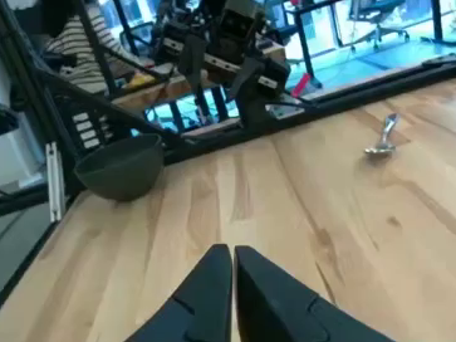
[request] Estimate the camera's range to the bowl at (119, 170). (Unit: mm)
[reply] 623 millimeters
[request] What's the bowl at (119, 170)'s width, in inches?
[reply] 5.1 inches
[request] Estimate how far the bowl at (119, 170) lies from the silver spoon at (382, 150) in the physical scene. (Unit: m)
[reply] 0.372 meters
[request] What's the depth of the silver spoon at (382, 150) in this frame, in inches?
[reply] 21.2 inches
